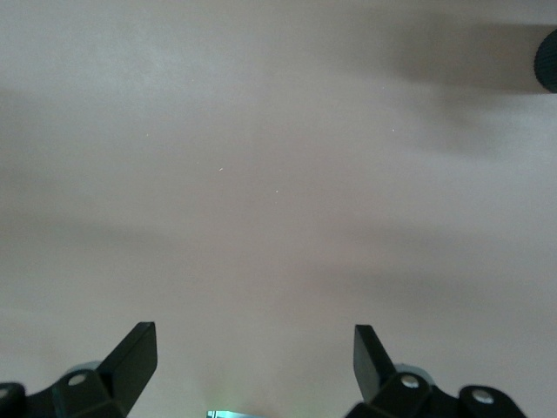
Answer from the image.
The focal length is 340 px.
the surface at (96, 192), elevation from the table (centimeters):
0
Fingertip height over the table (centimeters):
40
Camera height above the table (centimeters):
55
